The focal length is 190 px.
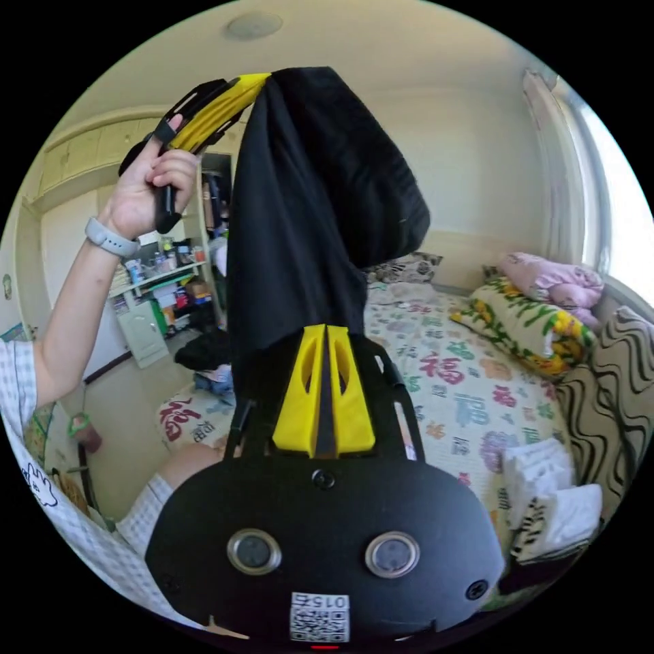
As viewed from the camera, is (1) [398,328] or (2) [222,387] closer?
(2) [222,387]

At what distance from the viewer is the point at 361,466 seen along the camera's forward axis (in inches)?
1.87

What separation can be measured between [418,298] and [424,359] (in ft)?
2.407

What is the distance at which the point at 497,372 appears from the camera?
62.2 centimetres

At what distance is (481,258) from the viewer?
1.316 metres

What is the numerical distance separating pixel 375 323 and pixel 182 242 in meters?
2.299

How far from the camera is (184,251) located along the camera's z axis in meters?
1.710

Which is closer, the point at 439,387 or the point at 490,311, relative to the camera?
the point at 439,387

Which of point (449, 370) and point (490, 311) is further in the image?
point (490, 311)

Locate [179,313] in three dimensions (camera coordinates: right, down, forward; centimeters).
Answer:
(-178.8, -21.2, 190.0)

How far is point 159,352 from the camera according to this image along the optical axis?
1.551 m

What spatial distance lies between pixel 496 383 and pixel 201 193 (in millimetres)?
2780

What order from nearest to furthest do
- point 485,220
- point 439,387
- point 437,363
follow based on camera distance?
1. point 439,387
2. point 437,363
3. point 485,220

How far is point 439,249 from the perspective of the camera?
1.506 meters

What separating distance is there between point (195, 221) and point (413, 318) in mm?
2326

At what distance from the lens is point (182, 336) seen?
201.6cm

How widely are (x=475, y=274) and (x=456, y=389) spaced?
1379mm

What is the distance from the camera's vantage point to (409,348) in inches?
33.13

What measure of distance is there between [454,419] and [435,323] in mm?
691

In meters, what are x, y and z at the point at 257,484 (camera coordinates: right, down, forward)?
(-0.020, 0.043, 0.042)

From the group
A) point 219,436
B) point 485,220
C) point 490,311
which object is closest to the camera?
point 219,436

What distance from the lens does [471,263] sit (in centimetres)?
138.2

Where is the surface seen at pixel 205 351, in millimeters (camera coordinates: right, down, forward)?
(-406, 65, 558)
